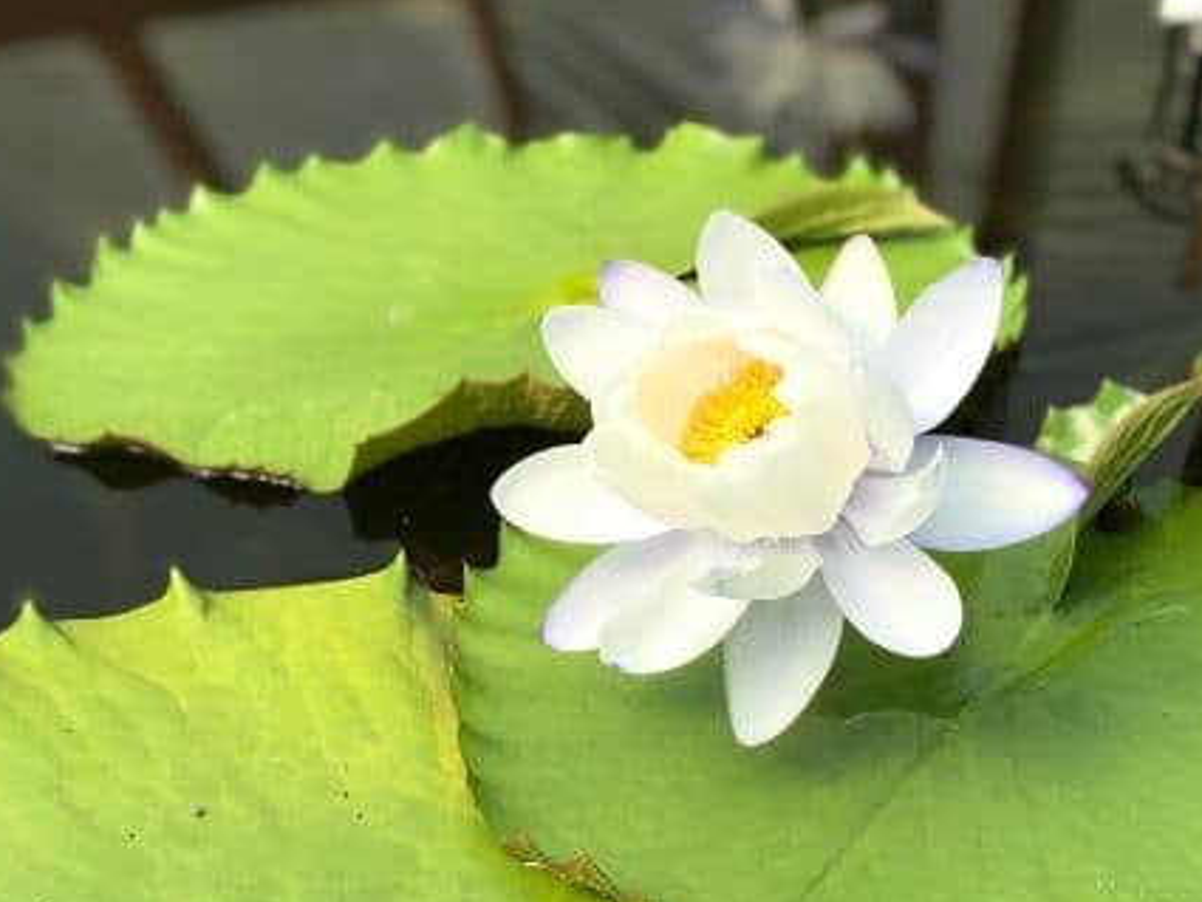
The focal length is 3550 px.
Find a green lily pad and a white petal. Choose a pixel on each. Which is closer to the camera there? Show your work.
Green lily pad: at (403, 289), depth: about 109.6 cm
White petal: at (999, 496), depth: about 85.6 cm
Depths: 85.6 < 109.6
Closer: white petal
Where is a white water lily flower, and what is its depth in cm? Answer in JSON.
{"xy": [776, 467], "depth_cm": 81.3}
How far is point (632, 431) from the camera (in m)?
0.81
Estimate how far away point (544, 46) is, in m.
1.38
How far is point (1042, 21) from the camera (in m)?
1.43
